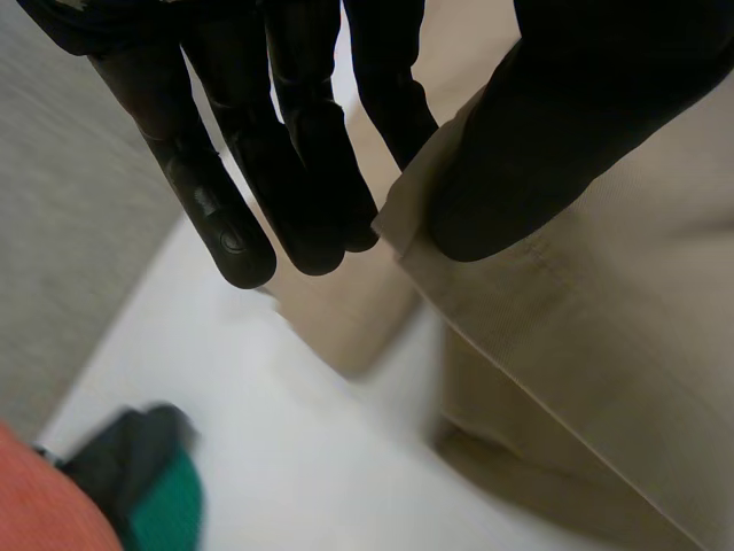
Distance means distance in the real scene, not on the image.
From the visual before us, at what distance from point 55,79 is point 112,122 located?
0.253ft

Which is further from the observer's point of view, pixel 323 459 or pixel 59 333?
pixel 59 333

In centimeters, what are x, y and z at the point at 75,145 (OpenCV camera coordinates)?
(-39.3, -18.0, 59.9)

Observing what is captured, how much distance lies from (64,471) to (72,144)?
0.467 metres

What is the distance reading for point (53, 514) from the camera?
27.5 centimetres

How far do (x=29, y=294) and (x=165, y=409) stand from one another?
14.59 inches

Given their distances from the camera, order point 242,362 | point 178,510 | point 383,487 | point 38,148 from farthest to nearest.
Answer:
1. point 38,148
2. point 242,362
3. point 178,510
4. point 383,487

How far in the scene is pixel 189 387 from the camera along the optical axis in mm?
421

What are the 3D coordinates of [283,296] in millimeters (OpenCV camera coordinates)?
(-74, 15, 397)

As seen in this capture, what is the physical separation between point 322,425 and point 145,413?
15.5cm

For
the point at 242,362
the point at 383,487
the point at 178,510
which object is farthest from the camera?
the point at 242,362

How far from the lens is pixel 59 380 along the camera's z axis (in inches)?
24.66

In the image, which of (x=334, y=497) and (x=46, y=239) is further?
(x=46, y=239)

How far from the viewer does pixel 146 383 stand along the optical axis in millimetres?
485

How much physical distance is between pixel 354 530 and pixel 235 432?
141 millimetres

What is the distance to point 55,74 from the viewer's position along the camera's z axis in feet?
1.884

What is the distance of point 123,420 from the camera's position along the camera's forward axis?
34.3 centimetres

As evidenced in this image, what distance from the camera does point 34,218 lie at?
583 millimetres

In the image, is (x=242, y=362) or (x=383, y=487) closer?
(x=383, y=487)

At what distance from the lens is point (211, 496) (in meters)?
0.324

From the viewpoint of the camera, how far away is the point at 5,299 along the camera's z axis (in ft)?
1.885

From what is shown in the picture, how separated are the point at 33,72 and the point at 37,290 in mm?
278

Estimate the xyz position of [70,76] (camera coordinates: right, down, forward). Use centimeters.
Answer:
(-39.0, -26.6, 58.5)
